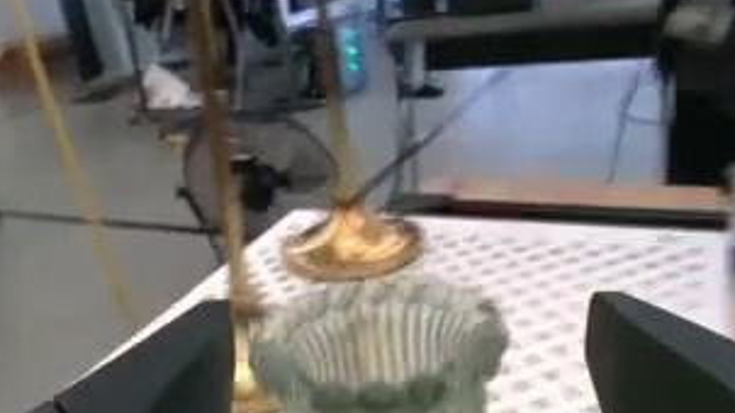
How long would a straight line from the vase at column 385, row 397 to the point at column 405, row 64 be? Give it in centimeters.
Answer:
98.8
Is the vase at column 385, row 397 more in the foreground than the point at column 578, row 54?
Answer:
yes
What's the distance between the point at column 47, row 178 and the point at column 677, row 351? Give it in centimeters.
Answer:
412.1
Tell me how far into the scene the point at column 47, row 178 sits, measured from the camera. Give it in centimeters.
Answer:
386.5
